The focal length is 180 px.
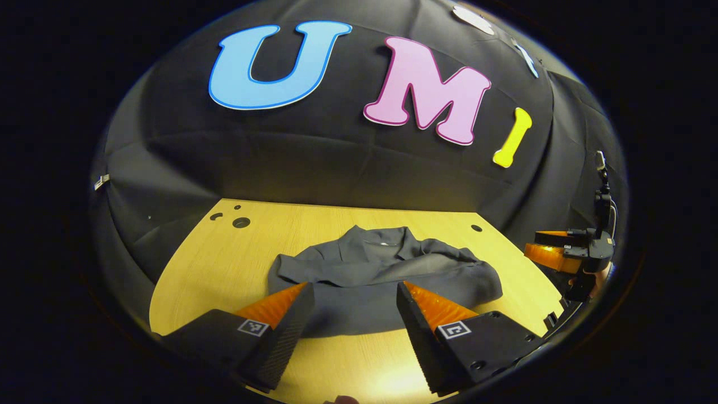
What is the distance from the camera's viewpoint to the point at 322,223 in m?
0.51

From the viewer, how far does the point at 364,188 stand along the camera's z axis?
0.55 m

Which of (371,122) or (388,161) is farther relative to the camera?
(388,161)

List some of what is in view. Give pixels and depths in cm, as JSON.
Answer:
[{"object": "wooden table", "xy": [223, 263], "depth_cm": 29.3}, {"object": "dark grey collared garment", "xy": [380, 281], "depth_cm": 33.4}]

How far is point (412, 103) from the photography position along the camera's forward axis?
37.9 centimetres

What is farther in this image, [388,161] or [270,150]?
[388,161]

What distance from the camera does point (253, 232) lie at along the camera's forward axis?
41.4 cm

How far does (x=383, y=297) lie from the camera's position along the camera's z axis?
0.938ft

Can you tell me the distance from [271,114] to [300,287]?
0.41 metres

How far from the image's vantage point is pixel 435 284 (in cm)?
31.8

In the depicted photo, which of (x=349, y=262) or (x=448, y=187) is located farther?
(x=448, y=187)

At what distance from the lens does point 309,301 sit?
0.422 feet

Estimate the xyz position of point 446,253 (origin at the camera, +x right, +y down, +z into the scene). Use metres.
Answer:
(0.227, 0.148, 0.409)

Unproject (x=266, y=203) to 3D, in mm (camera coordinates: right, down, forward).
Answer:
(-306, 4, 541)

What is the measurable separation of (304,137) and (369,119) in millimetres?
167

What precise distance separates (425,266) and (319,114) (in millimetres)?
468

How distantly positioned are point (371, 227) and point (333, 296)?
0.28 m

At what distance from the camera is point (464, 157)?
0.51 m
